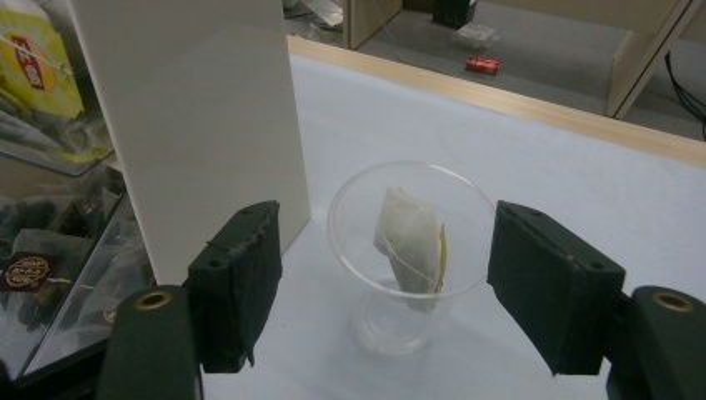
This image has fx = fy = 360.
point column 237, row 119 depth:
15.7 cm
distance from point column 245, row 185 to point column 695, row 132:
183.2 cm
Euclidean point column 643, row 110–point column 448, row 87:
152.2 cm
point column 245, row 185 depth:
18.0 cm
